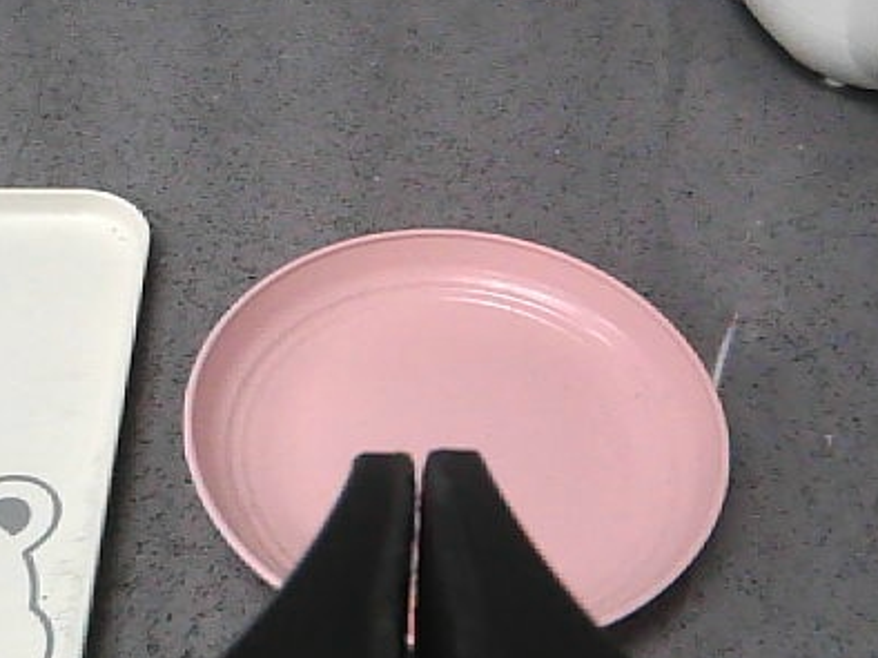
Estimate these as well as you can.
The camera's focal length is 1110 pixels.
(1) What lateral offset separates the pink plate seen at x=466, y=360 from the gripper's fingertips?
A) 0.022 m to the left B) 0.022 m to the right
Solution: B
(2) Going 0.5 m along the direction the fingers point: short of the pink plate seen at x=466, y=360 still?
A) Yes B) No
Solution: B
